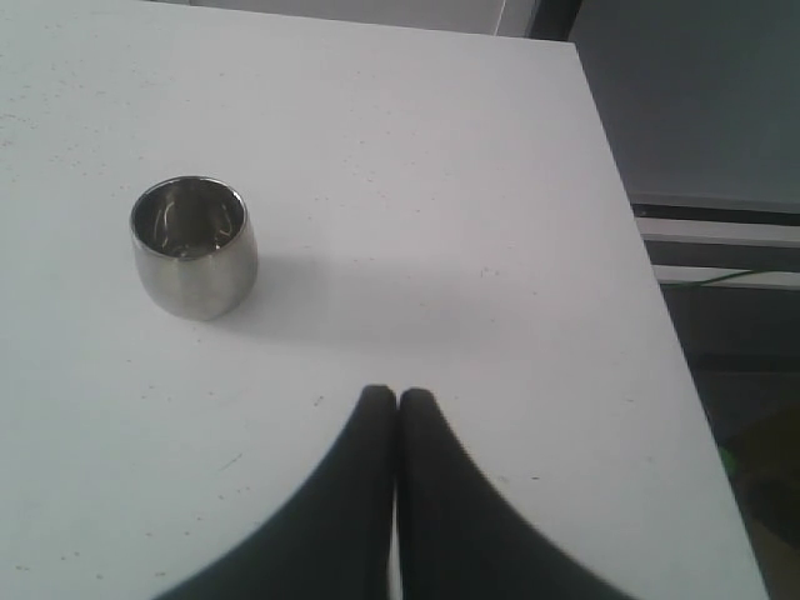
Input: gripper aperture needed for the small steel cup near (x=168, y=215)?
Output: I'd say 0.068 meters.
